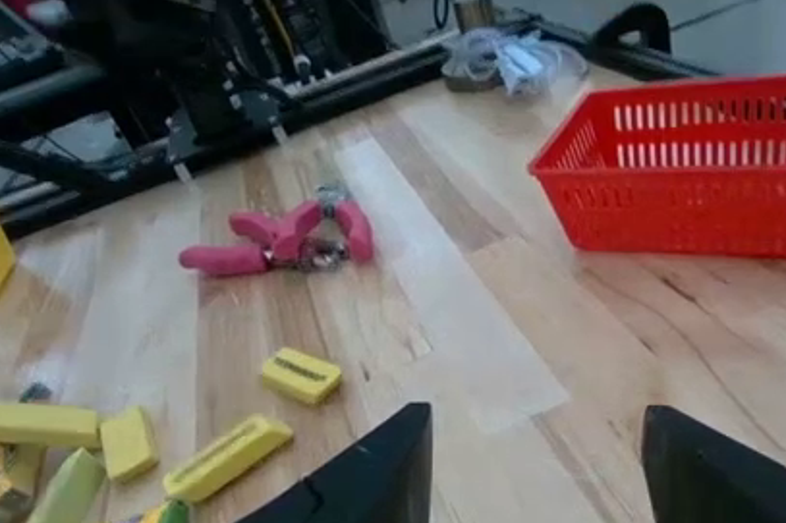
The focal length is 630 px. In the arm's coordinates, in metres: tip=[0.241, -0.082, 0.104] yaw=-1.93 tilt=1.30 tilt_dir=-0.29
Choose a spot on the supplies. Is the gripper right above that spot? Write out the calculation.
Supplies: pixel (302, 375)
Where the gripper would land: below the picture
Offset right in the picture ≈ -0.132 m
Offset up in the picture ≈ 0.165 m
Picture right, in the arm's axes = (cos(yaw), sin(yaw)) = (cos(-1.93), sin(-1.93)) = (-0.352, -0.936)
Picture up, in the arm's axes = (-sin(yaw), cos(yaw)) = (0.936, -0.352)
Move = offset right * picture right + offset up * picture up = -0.132 * (-0.352, -0.936) + 0.165 * (0.936, -0.352) = (0.201, 0.065) m
Target = tip + move = (0.241, -0.082) + (0.201, 0.065) = (0.442, -0.017) m
Distance to move = sqrt(0.201^2 + 0.065^2) = 0.211 m
Lined up (within 0.02 m)? 0.211 >= 0.02, so no
